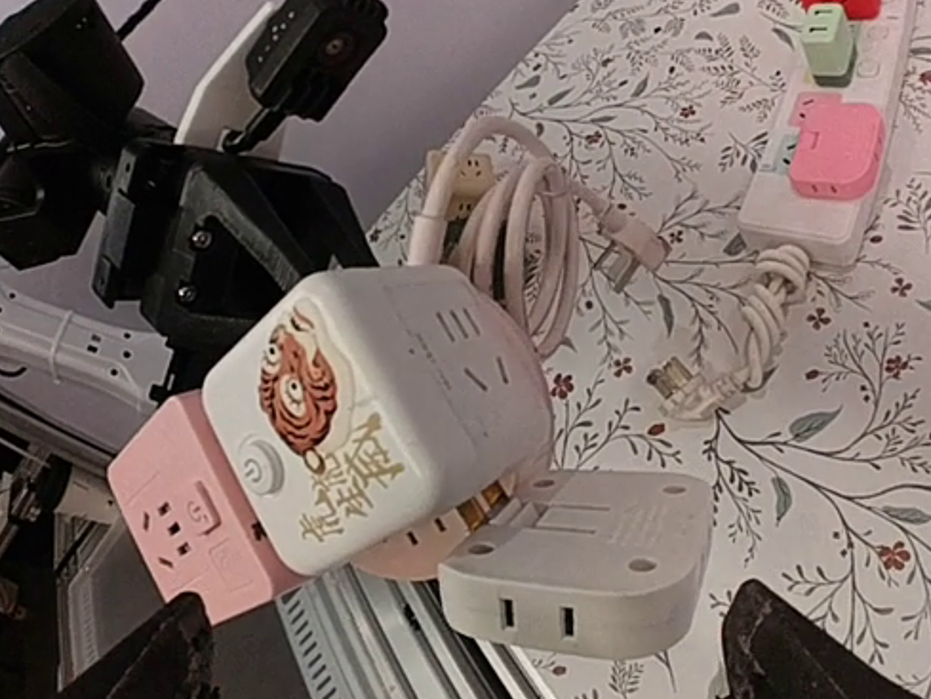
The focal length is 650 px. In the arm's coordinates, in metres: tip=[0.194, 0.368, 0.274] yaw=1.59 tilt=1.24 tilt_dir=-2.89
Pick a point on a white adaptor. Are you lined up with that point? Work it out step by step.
White adaptor: at (591, 566)
Spot straight below the gripper: (558, 655)
Gap right in the image: about 0.009 m
Gap up in the image: about 0.017 m
Image right, in the arm's axes = (cos(yaw), sin(yaw)) = (cos(1.59), sin(1.59)) = (-0.019, 1.000)
Image up, in the arm's axes = (-sin(yaw), cos(yaw)) = (-1.000, -0.019)
Move = gap right * image right + gap up * image up = 0.009 * (-0.019, 1.000) + 0.017 * (-1.000, -0.019) = (-0.017, 0.009) m
Target = tip + move = (0.194, 0.368) + (-0.017, 0.009) = (0.177, 0.377) m
Length of the move = sqrt((-0.017)^2 + 0.009^2) = 0.019 m
Lined up (within 0.02 m)? 0.019 < 0.02, so yes
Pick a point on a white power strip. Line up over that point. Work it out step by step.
White power strip: at (775, 218)
Spot straight below the gripper: (558, 655)
Gap right in the image: about 0.087 m
Gap up in the image: about 0.252 m
Image right, in the arm's axes = (cos(yaw), sin(yaw)) = (cos(1.59), sin(1.59)) = (-0.019, 1.000)
Image up, in the arm's axes = (-sin(yaw), cos(yaw)) = (-1.000, -0.019)
Move = gap right * image right + gap up * image up = 0.087 * (-0.019, 1.000) + 0.252 * (-1.000, -0.019) = (-0.254, 0.082) m
Target = tip + move = (0.194, 0.368) + (-0.254, 0.082) = (-0.060, 0.450) m
Length of the move = sqrt((-0.254)^2 + 0.082^2) = 0.267 m
Lined up to begin with (within 0.02 m)? 0.267 >= 0.02, so no
